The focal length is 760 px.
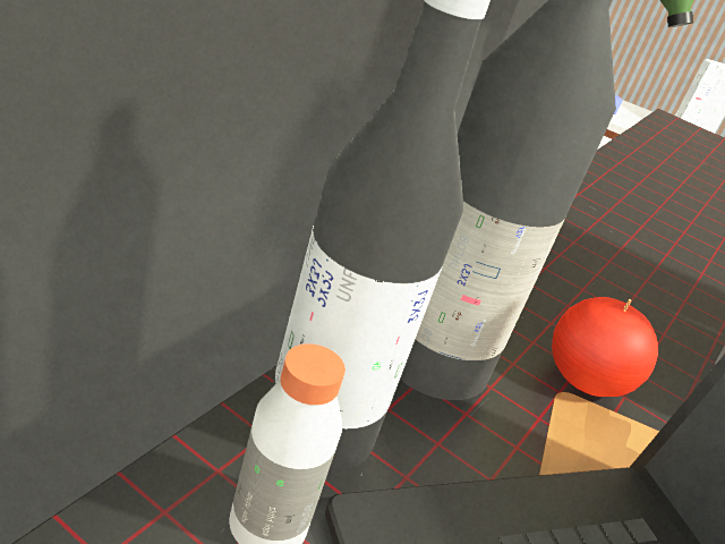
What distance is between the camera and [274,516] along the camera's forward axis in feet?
1.31

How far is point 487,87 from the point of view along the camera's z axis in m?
0.46

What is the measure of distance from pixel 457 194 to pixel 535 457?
0.777 feet

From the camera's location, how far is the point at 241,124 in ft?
2.33

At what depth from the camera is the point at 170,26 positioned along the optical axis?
0.57 meters

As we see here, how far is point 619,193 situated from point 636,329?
451 millimetres

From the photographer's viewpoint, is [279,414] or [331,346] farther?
[331,346]

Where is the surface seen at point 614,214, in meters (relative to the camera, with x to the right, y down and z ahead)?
(0.307, -0.070, 0.925)

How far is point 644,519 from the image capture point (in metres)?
0.50

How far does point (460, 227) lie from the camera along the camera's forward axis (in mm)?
496

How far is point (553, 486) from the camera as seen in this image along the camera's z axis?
502 millimetres

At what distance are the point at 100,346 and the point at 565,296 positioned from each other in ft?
1.45

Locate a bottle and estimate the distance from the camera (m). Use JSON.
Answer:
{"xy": [289, 450], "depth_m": 0.373}

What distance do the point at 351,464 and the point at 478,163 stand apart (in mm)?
206

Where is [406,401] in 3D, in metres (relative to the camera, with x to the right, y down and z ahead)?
(0.032, 0.094, 0.552)

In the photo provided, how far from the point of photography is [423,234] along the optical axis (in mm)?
384

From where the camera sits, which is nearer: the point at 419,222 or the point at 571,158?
the point at 419,222

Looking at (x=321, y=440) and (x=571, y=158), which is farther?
(x=571, y=158)
